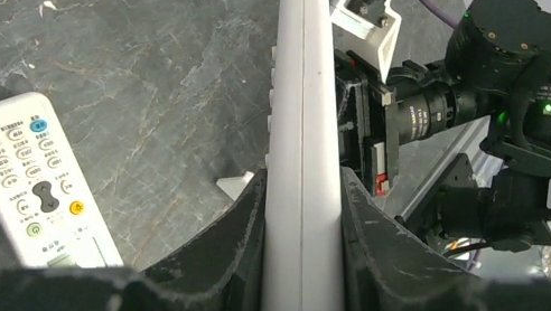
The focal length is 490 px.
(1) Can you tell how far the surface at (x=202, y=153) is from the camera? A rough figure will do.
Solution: about 386 millimeters
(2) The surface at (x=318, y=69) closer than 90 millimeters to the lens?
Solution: no
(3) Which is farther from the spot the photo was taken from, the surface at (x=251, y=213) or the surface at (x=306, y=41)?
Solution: the surface at (x=306, y=41)
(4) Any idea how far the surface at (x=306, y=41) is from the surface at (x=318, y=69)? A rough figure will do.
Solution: about 12 millimeters
